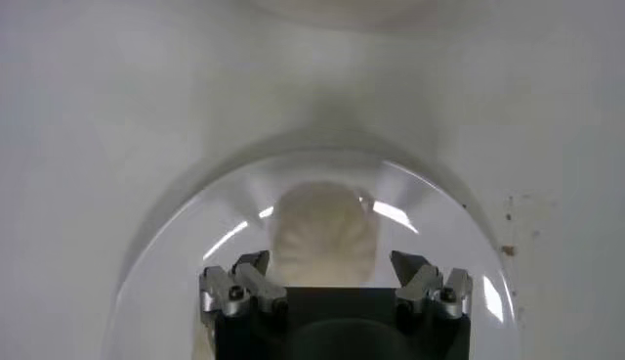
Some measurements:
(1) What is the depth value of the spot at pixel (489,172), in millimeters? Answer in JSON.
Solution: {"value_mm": 281}
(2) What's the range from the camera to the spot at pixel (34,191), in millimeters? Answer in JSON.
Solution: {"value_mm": 236}
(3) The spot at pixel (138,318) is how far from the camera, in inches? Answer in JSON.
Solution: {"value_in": 9.0}
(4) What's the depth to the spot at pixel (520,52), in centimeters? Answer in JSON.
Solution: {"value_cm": 28.4}
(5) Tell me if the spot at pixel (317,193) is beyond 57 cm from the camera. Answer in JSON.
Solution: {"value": false}
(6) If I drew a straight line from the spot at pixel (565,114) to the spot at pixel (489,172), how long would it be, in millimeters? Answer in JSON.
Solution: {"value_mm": 93}
